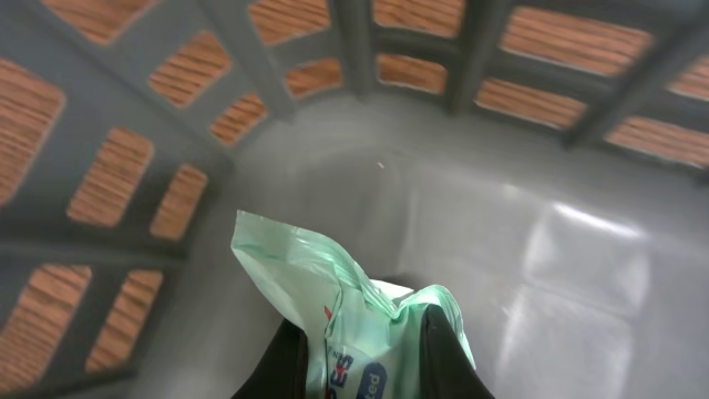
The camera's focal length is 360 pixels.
The surface at (505, 262) has a depth from the camera of 0.110 metres.
The vector from the surface at (491, 166) to the surface at (505, 262) has a length of 0.030 metres.
Relative to the camera, the surface at (330, 252) sits at a depth of 0.094 metres.
The z-distance from the camera to the surface at (317, 105) is 0.109 metres.
Along the camera's viewing axis, the surface at (633, 317) is 0.104 metres out.
The surface at (335, 29) sits 0.085 metres from the camera.
The estimated depth of the surface at (304, 200) from the camera is 0.115 metres.
